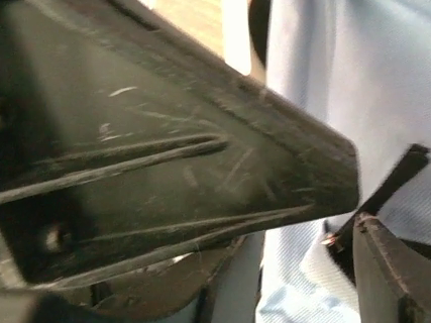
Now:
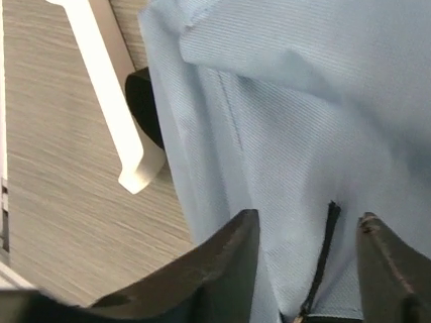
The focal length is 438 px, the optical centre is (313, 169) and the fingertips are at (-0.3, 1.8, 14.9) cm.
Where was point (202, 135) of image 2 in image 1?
[301, 41]
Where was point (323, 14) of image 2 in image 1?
out of view
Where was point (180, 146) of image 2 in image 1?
[279, 52]
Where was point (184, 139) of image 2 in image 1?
[284, 45]
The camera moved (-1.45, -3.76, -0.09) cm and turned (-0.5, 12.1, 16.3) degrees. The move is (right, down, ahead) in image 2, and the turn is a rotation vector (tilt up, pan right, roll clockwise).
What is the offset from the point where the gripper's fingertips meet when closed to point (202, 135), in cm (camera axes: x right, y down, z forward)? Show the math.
Same point in image 1: (301, 41)
Lens distortion: small
Without the rotation = (301, 41) rotated by (0.5, -12.1, -16.3) degrees = (170, 54)
Disparity in y = 54 - 135 = -81 px
Pixels from centre = 54 - 169 = -115 px
Depth = (focal length * move down - pixels from centre * move ahead) / disparity = (438 * (-3.76) - (-115) * (-0.09)) / (-81) = (-1646.88 - 10.35) / (-81) = -1657.23 / (-81) = 20.5 cm
Right of the camera = (x - centre x) * depth / focal length = (202 - 313) * 20.5 / 438 = -5.2 cm
Down from the camera = (y - centre y) * depth / focal length = (135 - 169) * 20.5 / 438 = -1.6 cm
Offset = (right, down, depth) - fingertips = (-5.2, -1.6, 20.5) - (-0.3, 1.8, 14.9) = (-4.9, -3.4, 5.6) cm
Between the fingers? no
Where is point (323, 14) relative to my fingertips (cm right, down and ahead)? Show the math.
Same point in image 1: out of view, so can't triangulate
Estimated depth ≈ 14.6 cm
Right of the camera = (x - centre x) * depth / focal length = (323 - 313) * 14.6 / 438 = 0.3 cm
Down from the camera = (y - centre y) * depth / focal length = (14 - 169) * 14.6 / 438 = -5.2 cm
Offset = (right, down, depth) - fingertips = (0.3, -5.2, 14.6) - (-0.3, 1.8, 14.9) = (0.6, -7.0, -0.3) cm
Between the fingers? no
